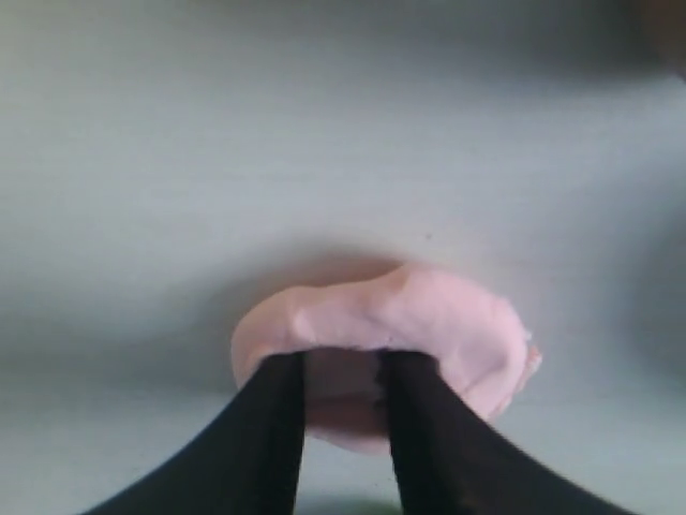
Question: Out of the spot at pixel (182, 91) and the spot at pixel (35, 458), which one is the farther away?
Answer: The spot at pixel (35, 458)

Question: Is it the spot at pixel (97, 85) or the spot at pixel (575, 440) that's farther from the camera?
Answer: The spot at pixel (575, 440)

Question: What depth does the camera see the spot at pixel (102, 77) at? Measure in inches.
Answer: Approx. 4.2 inches

Question: Would you say the spot at pixel (536, 266) sits under 2.7 inches away from the camera?
Answer: No

Question: Work out how far the spot at pixel (188, 298) is from the camera's viewpoint. Measure in inches.
Answer: Approx. 4.8 inches

Question: How distant is the spot at pixel (188, 298) from the spot at pixel (97, 85)? Measure in inches.
Answer: Approx. 1.9 inches

Question: Estimate how far the spot at pixel (536, 266) lies from the spot at pixel (102, 77) in the physical scene. Measure in inches.
Answer: Approx. 3.9 inches

